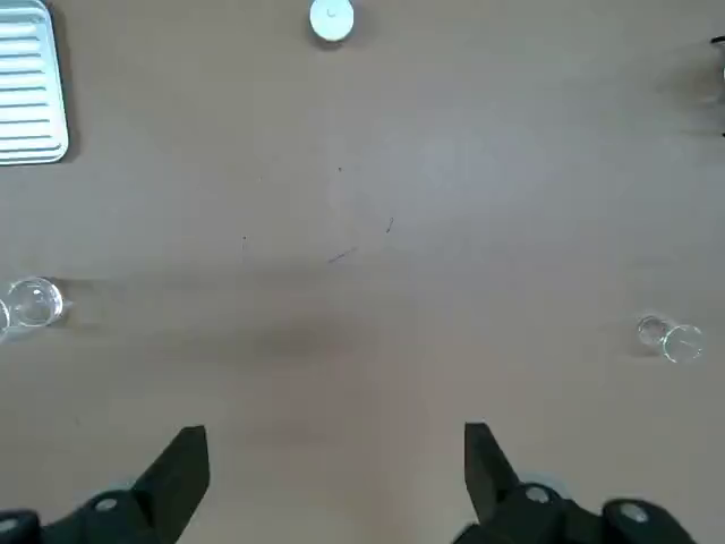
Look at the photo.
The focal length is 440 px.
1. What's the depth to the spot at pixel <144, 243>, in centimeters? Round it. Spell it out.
fifty-nine centimetres
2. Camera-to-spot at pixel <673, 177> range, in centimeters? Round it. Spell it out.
fifty-seven centimetres
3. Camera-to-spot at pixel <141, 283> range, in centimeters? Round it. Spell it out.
sixty centimetres
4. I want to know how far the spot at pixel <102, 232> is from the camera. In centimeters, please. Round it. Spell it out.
fifty-nine centimetres
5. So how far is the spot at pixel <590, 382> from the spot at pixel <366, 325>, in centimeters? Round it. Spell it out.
thirty-two centimetres
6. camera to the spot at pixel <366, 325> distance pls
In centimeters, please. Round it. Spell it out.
sixty centimetres
